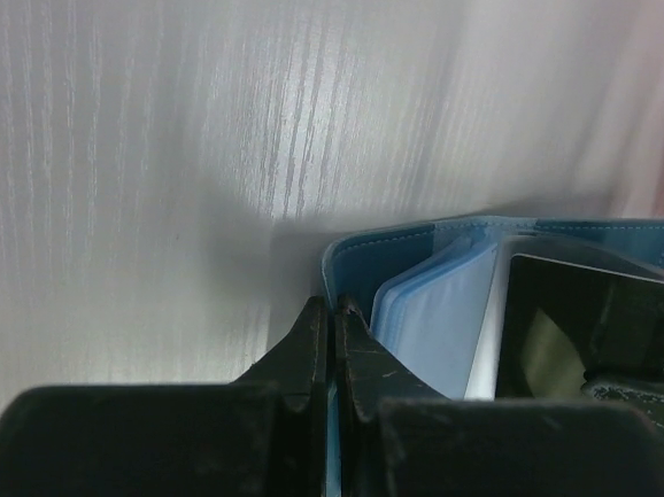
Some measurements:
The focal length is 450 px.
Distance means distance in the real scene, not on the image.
Operator: Tell me the distance between pixel (200, 110) and pixel (591, 324).
Robot: 0.148 m
Operator: Tell me the distance from the camera to pixel (561, 186).
Robot: 0.180 m
Operator: How far do you reckon pixel (561, 186) is from pixel (404, 375)?
Robot: 0.134 m
Operator: Which is more close to camera, pixel (404, 375) or pixel (200, 110)?
Robot: pixel (404, 375)
Operator: Looking from the camera, how much further away is pixel (591, 324) than pixel (155, 149)?
Robot: 0.051 m
Operator: camera to pixel (5, 101) distance pls
Robot: 0.093 m
